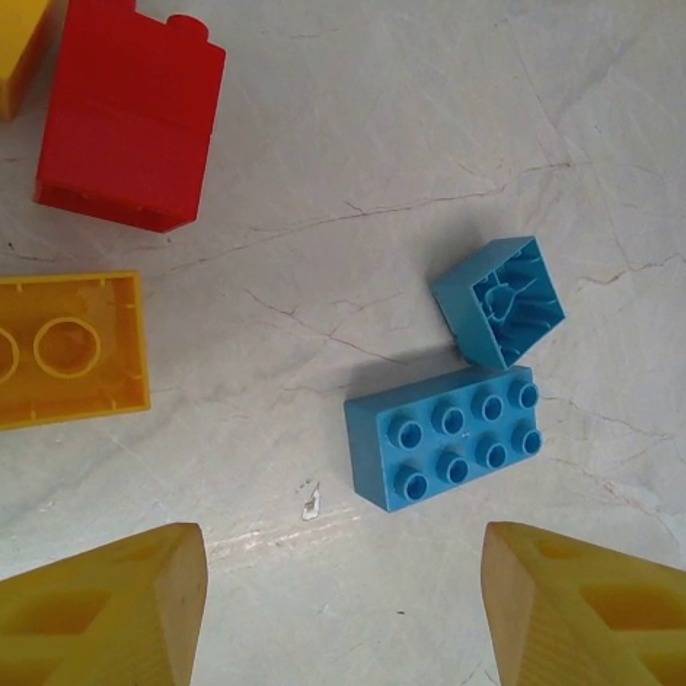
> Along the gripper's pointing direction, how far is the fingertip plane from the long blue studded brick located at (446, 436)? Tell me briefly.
78 mm in the pointing direction.
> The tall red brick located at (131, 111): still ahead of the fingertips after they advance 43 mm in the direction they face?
yep
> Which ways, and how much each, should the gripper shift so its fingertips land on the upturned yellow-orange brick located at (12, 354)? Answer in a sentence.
68 mm to the left, 18 mm up and 36 mm forward to get there.
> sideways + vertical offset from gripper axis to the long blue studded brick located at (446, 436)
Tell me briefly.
It's 33 mm to the right and 33 mm down.
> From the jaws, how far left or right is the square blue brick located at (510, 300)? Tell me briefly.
Best guess: 58 mm to the right.
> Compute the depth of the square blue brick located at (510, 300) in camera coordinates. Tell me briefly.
About 193 mm.
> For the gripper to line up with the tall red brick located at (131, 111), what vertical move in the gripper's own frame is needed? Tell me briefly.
Jog 63 mm up.
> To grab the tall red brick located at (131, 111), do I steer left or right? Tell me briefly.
For the tall red brick located at (131, 111), it's left.
